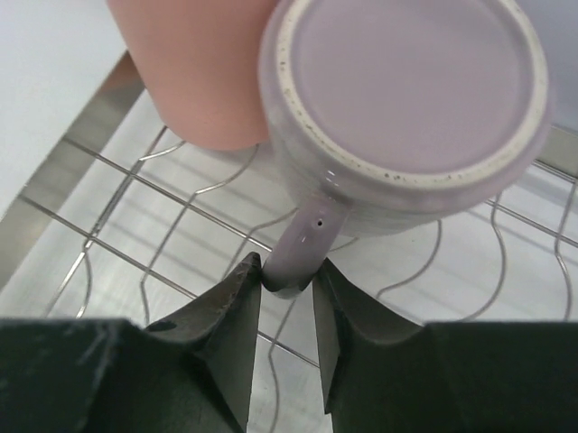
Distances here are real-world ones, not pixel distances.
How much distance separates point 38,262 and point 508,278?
314mm

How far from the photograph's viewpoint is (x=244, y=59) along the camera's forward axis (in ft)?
0.454

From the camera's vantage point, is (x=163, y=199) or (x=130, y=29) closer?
(x=130, y=29)

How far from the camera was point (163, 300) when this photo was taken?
22.7 centimetres

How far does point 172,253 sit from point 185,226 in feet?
0.063

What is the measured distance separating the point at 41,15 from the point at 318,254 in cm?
31.0

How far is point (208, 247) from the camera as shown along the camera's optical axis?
0.235 m

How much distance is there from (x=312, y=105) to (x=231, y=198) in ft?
0.464

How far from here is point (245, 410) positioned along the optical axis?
0.327ft

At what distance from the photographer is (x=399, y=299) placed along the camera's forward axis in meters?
0.229

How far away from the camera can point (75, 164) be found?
0.187 m

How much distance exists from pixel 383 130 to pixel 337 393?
0.252ft

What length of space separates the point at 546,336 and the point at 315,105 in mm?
92

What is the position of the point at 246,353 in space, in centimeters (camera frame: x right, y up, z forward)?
(-1.2, -3.6, 9.4)

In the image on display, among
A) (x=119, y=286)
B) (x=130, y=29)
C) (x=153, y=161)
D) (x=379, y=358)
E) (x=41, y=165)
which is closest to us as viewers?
(x=379, y=358)

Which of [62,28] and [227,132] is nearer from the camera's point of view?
[227,132]

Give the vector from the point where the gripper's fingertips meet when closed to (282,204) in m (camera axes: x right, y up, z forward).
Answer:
(-0.004, 0.028, 0.092)

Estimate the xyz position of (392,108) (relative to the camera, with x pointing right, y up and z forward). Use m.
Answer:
(0.033, 0.035, 0.112)

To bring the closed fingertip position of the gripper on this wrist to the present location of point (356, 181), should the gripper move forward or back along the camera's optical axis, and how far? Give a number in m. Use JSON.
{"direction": "back", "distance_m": 0.041}

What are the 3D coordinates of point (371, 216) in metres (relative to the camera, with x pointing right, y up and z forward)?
(0.029, 0.001, 0.124)

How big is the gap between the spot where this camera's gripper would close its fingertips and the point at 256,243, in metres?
0.088

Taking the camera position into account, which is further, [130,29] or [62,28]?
[62,28]

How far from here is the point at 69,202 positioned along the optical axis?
0.241 m

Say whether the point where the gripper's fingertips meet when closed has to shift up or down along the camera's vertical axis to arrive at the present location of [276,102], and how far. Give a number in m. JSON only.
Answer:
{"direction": "up", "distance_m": 0.055}

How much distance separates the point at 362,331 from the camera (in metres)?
0.069

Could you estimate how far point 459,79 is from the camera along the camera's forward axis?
11.6 cm

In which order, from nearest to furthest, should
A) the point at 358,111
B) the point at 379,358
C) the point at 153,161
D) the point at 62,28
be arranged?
the point at 379,358, the point at 358,111, the point at 153,161, the point at 62,28
